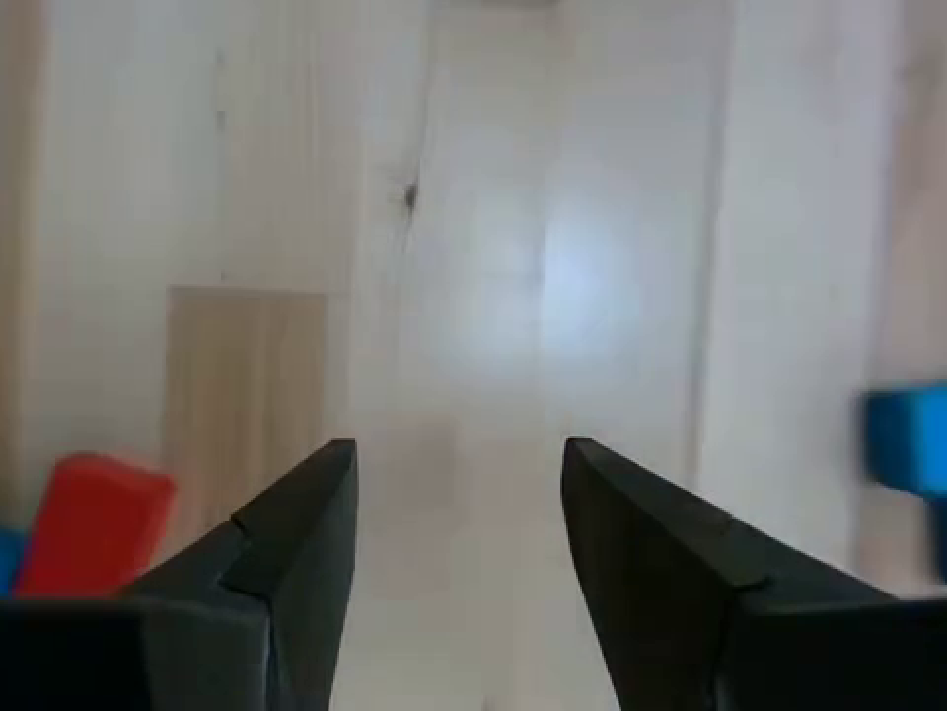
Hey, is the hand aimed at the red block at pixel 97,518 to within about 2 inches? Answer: No.
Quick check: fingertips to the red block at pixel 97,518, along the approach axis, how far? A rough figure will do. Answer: Roughly 2 centimeters.
